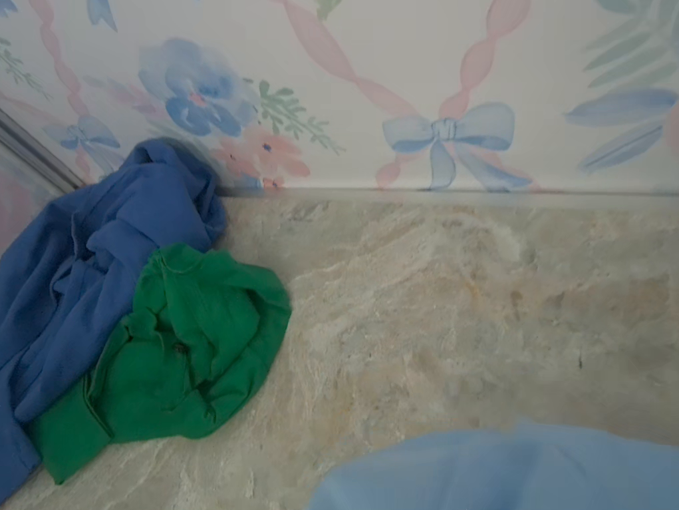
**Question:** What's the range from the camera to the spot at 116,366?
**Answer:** 20.8 inches.

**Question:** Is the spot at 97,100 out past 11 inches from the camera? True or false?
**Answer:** True.

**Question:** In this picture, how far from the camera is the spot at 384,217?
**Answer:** 21.4 inches.

